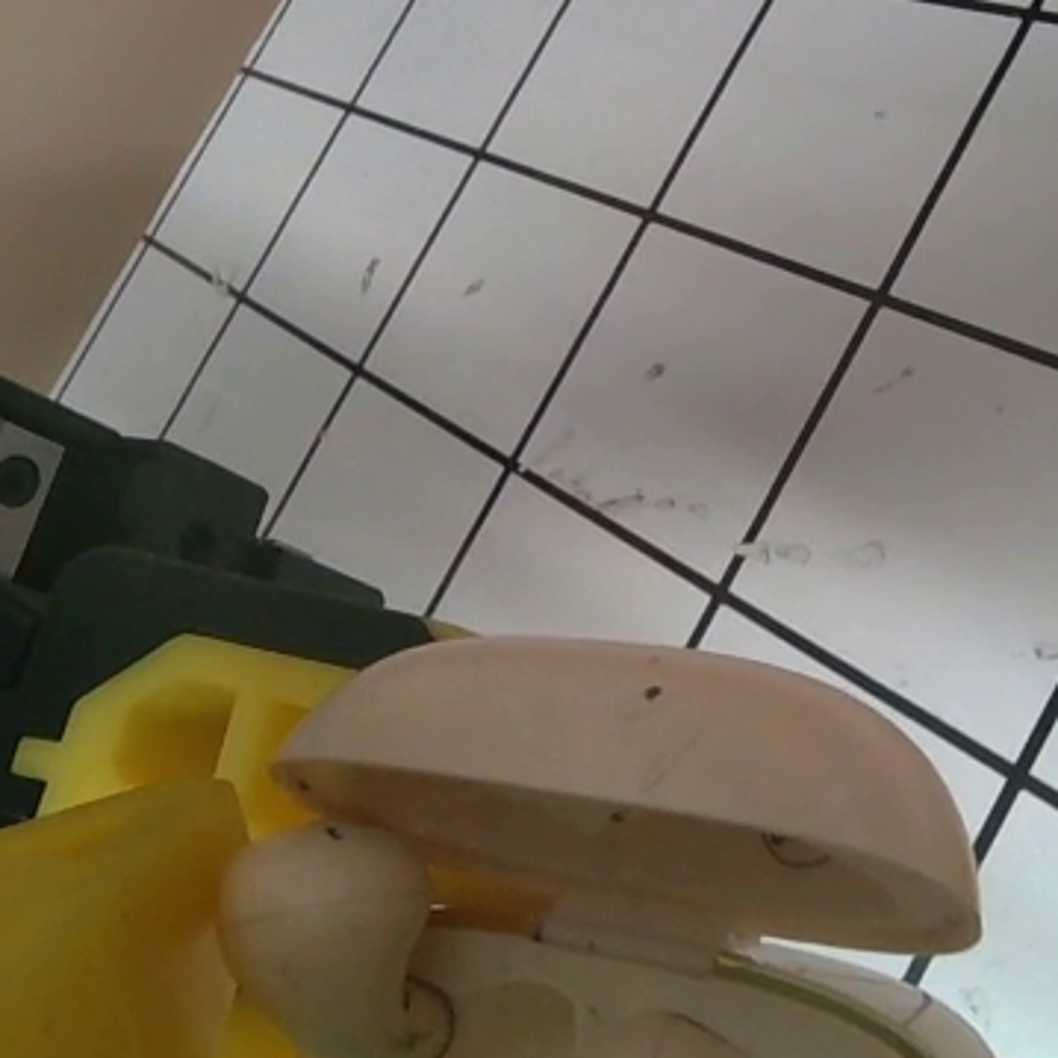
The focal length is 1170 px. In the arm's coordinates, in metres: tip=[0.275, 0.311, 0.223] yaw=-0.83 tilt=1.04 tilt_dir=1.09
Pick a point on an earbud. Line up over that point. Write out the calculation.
Earbud: at (325, 906)
Going straight down, the gripper lands at: (699, 830)
Error right in the picture: about -0.014 m
Error up in the picture: about -0.006 m
Picture right, in the arm's axes = (cos(yaw), sin(yaw)) = (cos(-0.83), sin(-0.83)) = (0.675, -0.738)
Picture up, in the arm's axes = (-sin(yaw), cos(yaw)) = (0.738, 0.675)
Move = error right * picture right + error up * picture up = -0.014 * (0.675, -0.738) + (-0.006) * (0.738, 0.675) = (-0.014, 0.006) m
New position = tip + move = (0.275, 0.311) + (-0.014, 0.006) = (0.261, 0.317) m
Length of the move = sqrt((-0.014)^2 + 0.006^2) = 0.015 m
Lined up before the move (within 0.02 m)? 0.015 < 0.02, so yes
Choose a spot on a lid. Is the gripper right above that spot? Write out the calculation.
Lid: at (738, 794)
Going straight down, the gripper lands at: (699, 830)
Error right in the picture: about 0.016 m
Error up in the picture: about -0.002 m
Picture right, in the arm's axes = (cos(yaw), sin(yaw)) = (cos(-0.83), sin(-0.83)) = (0.675, -0.738)
Picture up, in the arm's axes = (-sin(yaw), cos(yaw)) = (0.738, 0.675)
Move = error right * picture right + error up * picture up = 0.016 * (0.675, -0.738) + (-0.002) * (0.738, 0.675) = (0.009, -0.013) m
New position = tip + move = (0.275, 0.311) + (0.009, -0.013) = (0.284, 0.298) m
Length of the move = sqrt(0.009^2 + (-0.013)^2) = 0.016 m
Lined up (within 0.02 m)? 0.016 < 0.02, so yes
